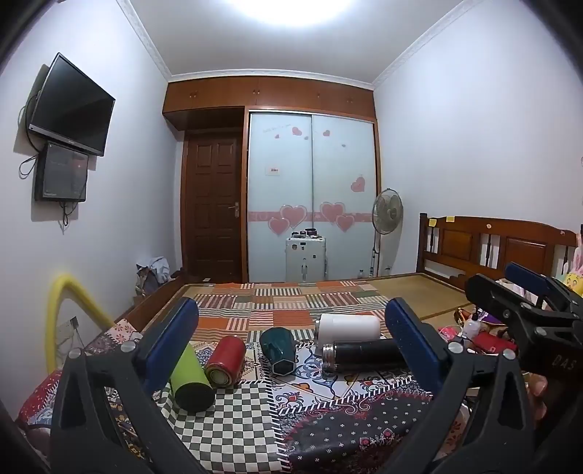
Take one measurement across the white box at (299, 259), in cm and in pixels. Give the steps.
Physical span ≈ 36.4 cm
Edges: (285, 260), (325, 259)
Span in pixels = √((325 - 285)² + (260 - 259)²) = 40 px
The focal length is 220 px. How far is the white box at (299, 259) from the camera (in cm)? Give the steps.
Depth = focal length · physical span / span in pixels = 220 · 36.4 / 40 = 200.2 cm
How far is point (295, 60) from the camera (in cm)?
190.8
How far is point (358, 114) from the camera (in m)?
2.34
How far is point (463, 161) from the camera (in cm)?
117.5
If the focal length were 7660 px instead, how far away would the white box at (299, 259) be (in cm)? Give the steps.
Depth = focal length · physical span / span in pixels = 7660 · 36.4 / 40 = 6970.6 cm
